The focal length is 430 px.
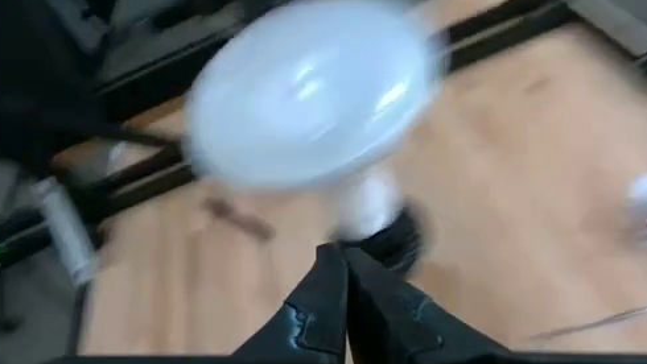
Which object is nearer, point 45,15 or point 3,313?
point 3,313

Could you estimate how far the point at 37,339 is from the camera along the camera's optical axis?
1.563 meters

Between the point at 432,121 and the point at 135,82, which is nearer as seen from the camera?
the point at 432,121

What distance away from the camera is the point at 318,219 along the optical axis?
0.513 meters

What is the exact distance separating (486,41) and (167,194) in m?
0.502

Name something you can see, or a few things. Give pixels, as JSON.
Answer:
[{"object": "bulb", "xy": [310, 86]}]

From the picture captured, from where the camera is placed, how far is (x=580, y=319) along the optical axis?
36.0 centimetres

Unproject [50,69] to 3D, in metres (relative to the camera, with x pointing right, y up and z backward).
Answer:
(-1.372, 0.568, -2.095)

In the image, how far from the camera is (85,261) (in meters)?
0.586

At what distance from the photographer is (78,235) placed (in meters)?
0.589

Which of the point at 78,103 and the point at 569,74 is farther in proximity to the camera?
the point at 78,103

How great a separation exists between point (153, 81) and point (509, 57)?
7.181 ft

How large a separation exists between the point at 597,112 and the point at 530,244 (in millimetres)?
181

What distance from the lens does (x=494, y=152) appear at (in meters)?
0.490

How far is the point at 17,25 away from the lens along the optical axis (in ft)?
6.454

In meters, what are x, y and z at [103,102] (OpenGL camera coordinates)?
(-1.229, 0.446, -2.340)

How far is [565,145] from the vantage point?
0.466 m
